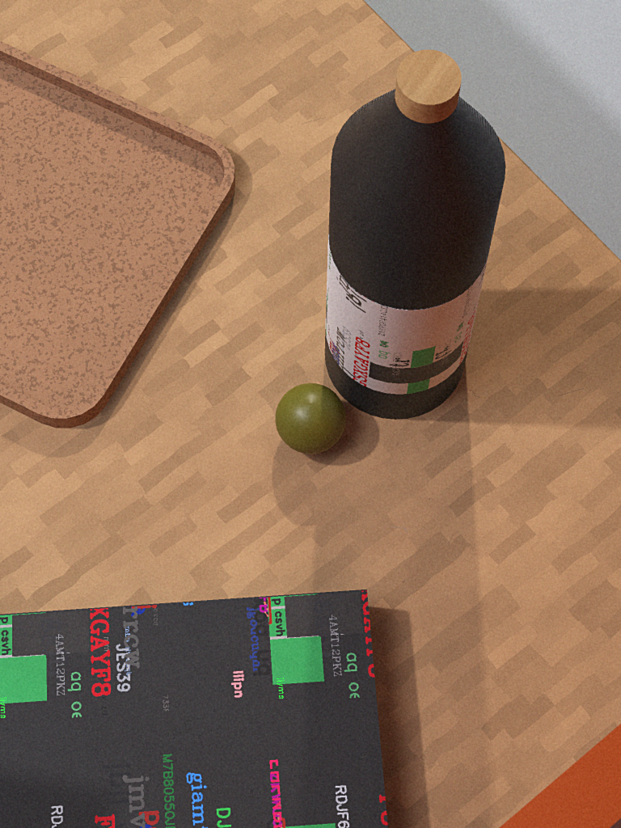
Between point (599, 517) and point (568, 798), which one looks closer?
point (568, 798)

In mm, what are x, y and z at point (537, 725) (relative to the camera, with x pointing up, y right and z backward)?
(-179, 131, -1004)

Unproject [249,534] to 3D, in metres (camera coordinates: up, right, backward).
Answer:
(-0.073, -0.037, -1.046)

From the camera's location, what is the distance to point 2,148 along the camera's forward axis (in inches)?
45.02

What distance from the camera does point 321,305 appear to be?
110.5cm

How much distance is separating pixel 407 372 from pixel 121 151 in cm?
26.9

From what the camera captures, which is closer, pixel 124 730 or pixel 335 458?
pixel 124 730

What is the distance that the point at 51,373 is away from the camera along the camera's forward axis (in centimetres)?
108.3

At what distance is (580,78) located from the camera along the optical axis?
204.3 cm

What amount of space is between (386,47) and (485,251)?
1.019 ft

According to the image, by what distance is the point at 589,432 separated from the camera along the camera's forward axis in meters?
1.073

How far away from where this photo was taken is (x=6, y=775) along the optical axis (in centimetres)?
95.6

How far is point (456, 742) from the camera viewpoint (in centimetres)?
100.0

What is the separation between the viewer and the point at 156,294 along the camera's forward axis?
3.574 feet

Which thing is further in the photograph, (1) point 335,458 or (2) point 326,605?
(1) point 335,458

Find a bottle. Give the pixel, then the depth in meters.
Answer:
(409, 240), 0.860 meters

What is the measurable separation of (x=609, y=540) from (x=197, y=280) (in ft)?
1.001

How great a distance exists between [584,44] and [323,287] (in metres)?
1.063
